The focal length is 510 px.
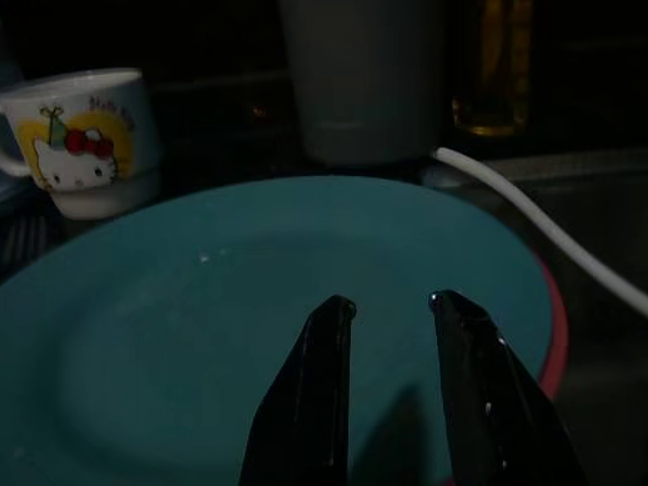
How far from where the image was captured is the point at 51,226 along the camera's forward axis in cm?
32.0

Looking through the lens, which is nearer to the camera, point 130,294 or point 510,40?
point 130,294

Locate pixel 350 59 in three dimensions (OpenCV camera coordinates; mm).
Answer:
(17, -120, 330)

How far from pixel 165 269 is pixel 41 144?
0.138m

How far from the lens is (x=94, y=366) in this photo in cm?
18.9

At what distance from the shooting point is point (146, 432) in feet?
0.521

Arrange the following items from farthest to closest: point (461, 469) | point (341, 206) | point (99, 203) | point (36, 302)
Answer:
point (99, 203)
point (341, 206)
point (36, 302)
point (461, 469)

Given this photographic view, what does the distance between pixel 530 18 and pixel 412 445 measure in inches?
14.02

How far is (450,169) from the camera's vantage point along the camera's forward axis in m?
0.384

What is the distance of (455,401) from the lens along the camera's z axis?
8.6 cm

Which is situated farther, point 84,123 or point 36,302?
point 84,123

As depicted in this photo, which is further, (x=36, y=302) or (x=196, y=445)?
(x=36, y=302)

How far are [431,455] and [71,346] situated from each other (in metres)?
0.148

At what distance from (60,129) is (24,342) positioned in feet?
0.544

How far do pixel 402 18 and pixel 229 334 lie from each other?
0.234m

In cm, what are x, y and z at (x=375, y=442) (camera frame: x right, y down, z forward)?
(1.2, 4.7, 12.0)

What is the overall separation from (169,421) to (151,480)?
28 millimetres

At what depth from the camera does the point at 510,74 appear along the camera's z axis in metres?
0.385

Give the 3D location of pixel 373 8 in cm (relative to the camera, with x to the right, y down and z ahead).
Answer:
(3.1, -14.7, 31.4)

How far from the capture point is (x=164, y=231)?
0.881 feet

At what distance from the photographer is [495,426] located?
6.8 centimetres

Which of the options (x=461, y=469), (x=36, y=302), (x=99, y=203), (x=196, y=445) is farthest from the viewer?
(x=99, y=203)

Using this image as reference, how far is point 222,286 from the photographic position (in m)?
0.232
